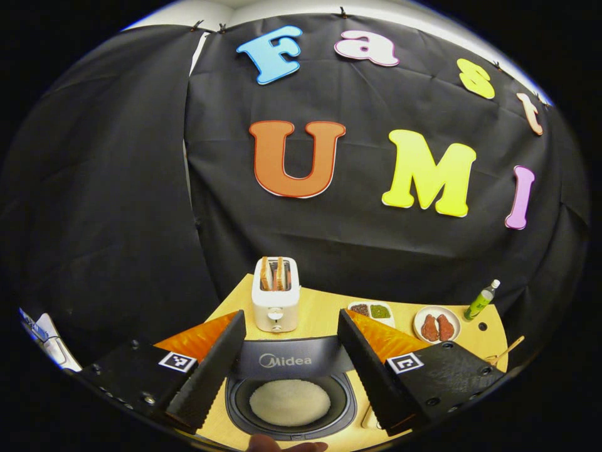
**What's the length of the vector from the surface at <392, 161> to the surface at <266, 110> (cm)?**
46.9 cm

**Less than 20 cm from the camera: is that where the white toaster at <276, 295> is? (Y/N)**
N

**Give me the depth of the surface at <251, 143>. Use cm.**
65.0 cm

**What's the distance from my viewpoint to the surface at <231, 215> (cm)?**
74.4 cm

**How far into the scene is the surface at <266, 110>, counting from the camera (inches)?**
23.1 in

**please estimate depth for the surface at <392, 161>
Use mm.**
555 mm

